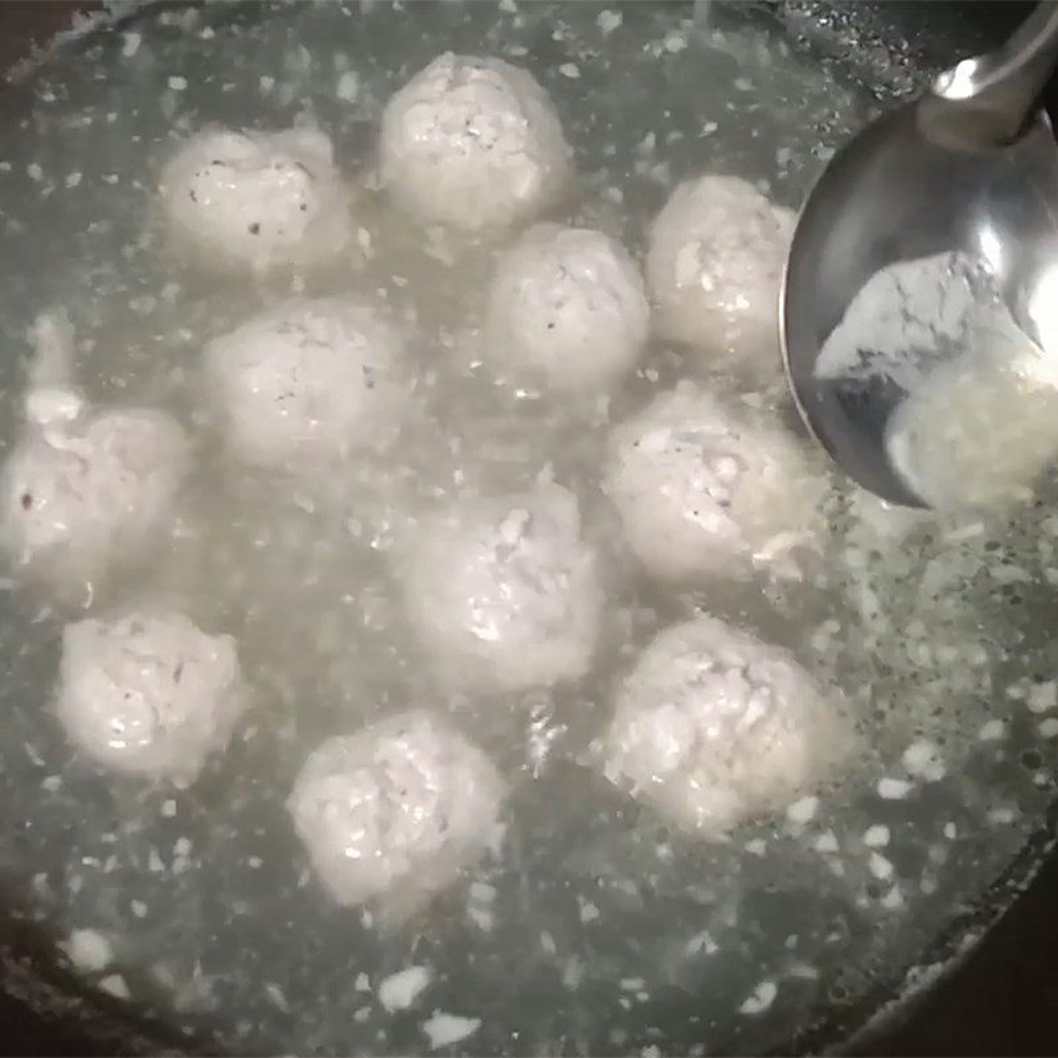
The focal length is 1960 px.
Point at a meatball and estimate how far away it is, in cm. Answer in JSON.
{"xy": [720, 728], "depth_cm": 32.0}
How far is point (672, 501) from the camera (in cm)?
33.8
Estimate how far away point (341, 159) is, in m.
0.389
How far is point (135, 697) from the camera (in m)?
0.321
